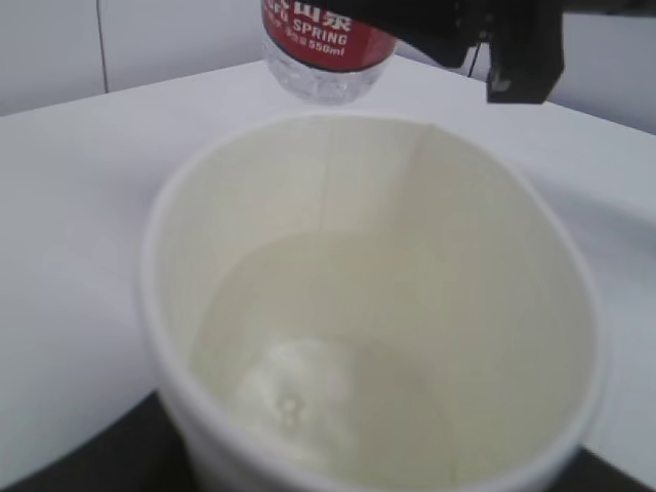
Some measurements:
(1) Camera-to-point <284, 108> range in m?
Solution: 0.44
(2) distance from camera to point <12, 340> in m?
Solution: 0.19
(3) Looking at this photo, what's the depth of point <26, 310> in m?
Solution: 0.20
